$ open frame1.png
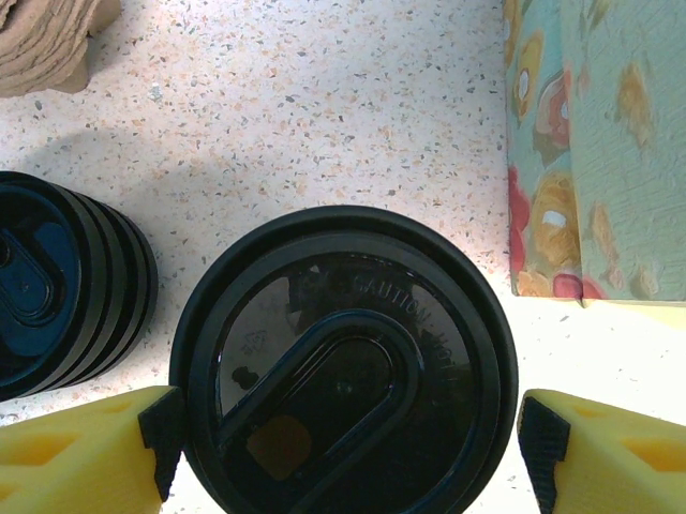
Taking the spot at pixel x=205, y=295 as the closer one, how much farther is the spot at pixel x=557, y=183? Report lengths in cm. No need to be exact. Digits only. 7
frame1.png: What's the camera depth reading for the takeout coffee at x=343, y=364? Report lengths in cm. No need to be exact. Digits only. 9
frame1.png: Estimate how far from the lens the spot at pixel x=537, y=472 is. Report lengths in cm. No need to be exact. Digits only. 8
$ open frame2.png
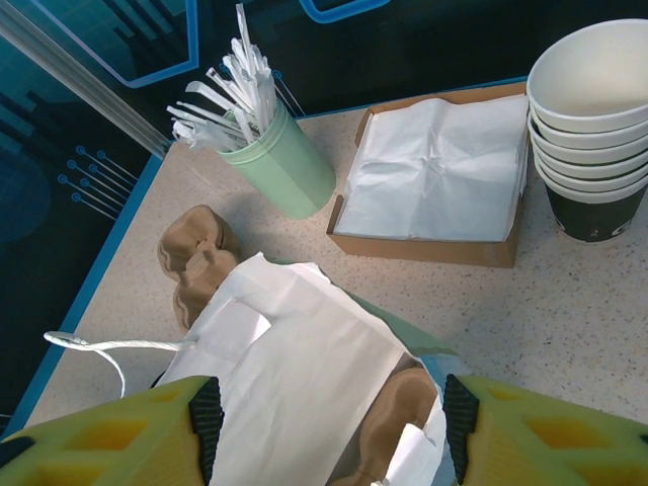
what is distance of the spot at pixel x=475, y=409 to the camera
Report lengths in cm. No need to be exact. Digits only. 8
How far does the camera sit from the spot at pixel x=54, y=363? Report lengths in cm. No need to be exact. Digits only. 75
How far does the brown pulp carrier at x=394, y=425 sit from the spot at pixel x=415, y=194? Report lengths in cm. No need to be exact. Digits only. 25
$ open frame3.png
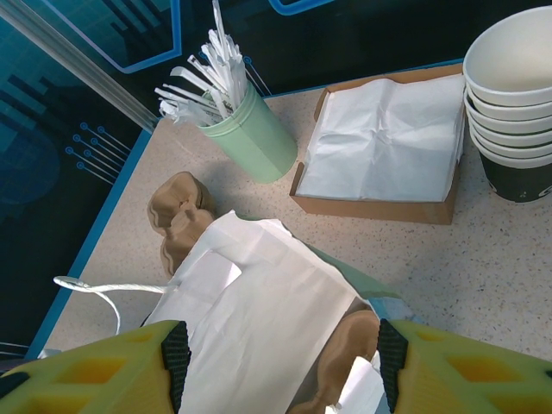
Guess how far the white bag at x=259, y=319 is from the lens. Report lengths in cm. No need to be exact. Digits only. 29
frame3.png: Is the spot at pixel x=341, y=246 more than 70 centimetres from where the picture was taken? No
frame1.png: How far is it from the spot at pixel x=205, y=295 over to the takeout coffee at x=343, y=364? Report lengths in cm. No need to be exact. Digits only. 4
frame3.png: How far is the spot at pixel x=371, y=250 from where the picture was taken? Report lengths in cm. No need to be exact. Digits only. 44
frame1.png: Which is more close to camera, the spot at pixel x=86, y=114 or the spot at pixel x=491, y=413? spot at pixel x=491, y=413
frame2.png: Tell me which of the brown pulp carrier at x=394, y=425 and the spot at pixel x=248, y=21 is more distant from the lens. spot at pixel x=248, y=21
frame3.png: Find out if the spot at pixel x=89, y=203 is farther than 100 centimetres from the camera No
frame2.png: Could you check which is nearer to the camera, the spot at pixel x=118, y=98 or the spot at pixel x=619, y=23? spot at pixel x=619, y=23
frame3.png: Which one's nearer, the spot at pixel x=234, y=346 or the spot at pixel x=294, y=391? spot at pixel x=234, y=346
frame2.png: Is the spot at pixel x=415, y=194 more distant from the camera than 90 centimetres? No
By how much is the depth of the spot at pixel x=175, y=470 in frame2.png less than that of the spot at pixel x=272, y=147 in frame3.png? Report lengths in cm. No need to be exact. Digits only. 47
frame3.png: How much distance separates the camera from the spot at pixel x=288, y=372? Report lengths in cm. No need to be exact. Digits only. 34
